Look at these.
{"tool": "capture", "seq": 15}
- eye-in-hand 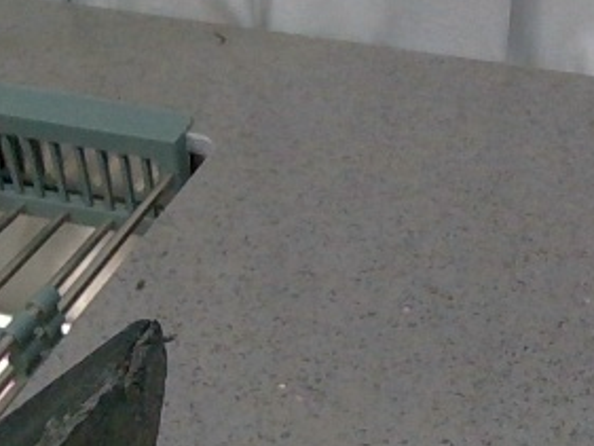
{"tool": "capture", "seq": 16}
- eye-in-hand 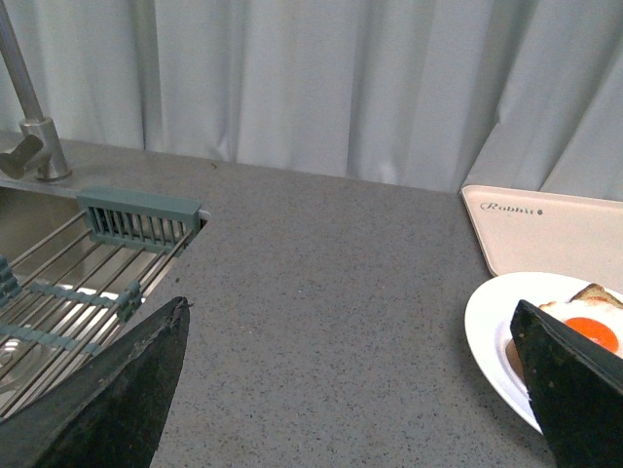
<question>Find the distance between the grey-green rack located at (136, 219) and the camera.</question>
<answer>0.587 metres.</answer>
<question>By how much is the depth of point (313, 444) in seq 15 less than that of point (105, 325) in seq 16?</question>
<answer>0.081 metres.</answer>
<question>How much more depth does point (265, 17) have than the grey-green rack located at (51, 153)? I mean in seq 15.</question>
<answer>0.121 metres.</answer>
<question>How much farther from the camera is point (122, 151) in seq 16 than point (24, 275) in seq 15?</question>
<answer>0.196 metres.</answer>
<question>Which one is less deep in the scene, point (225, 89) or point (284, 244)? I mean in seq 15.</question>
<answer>Point (284, 244).</answer>
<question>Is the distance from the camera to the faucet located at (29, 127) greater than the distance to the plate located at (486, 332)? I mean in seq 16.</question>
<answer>Yes.</answer>
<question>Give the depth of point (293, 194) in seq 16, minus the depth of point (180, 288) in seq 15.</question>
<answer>0.177 metres.</answer>
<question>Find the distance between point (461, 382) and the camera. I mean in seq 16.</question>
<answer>0.354 metres.</answer>
